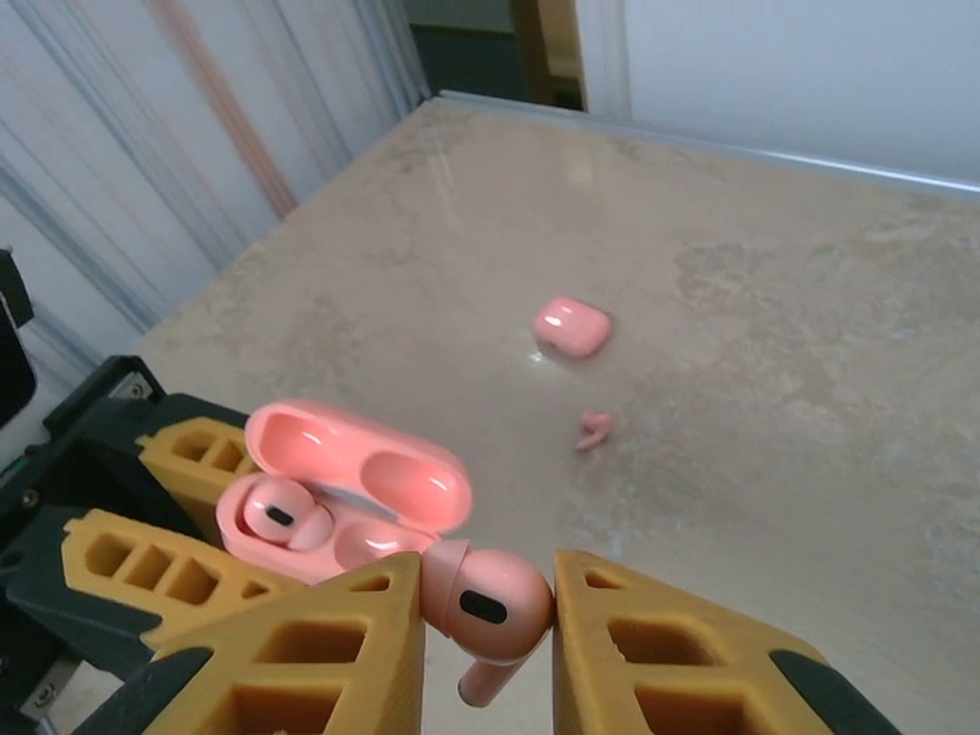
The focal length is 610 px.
As seen in the picture, which way should the gripper move horizontally to close the gap between itself and the pink case at <308, 443>?
=> Left
Imagine the robot picked up the earbud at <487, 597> and placed it at the pink case at <308, 443>. Would it have moved the object closer to the camera or farther from the camera?
=> Farther
The earbud: which way does the pink case at <308, 443> have to move to get there, right or left?
=> Right
The pink case at <308, 443> doesn't move. Which direction in the frame, up or down, does the earbud have to travel to reach it?
=> Up
